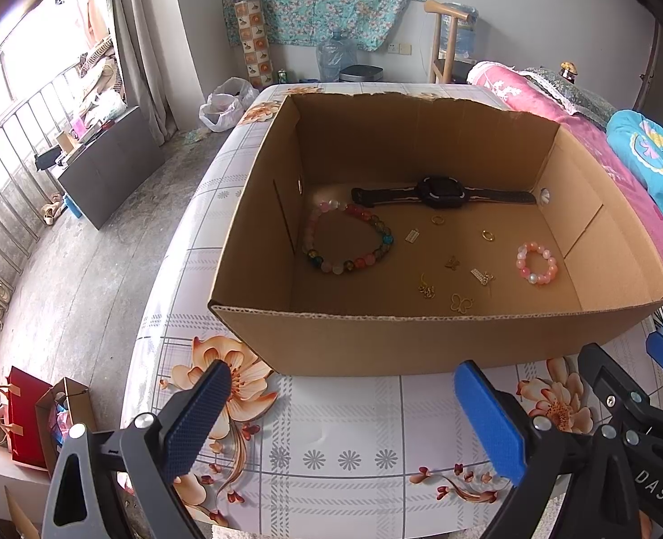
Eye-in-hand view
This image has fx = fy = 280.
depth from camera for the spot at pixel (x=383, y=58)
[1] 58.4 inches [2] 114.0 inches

1

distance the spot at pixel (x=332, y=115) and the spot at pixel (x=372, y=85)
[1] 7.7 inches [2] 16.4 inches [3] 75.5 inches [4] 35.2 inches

2

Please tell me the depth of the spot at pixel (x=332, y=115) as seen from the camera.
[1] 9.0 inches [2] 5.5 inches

1

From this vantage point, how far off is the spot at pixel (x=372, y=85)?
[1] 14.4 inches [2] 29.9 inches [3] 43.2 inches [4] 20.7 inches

4

